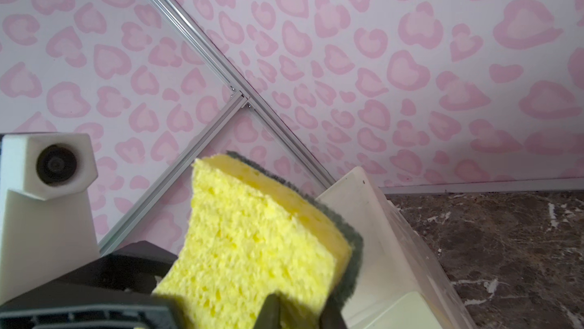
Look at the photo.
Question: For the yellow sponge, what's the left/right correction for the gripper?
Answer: 1.2 centimeters to the left

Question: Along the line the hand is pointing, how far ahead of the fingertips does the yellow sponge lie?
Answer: 0.9 centimeters

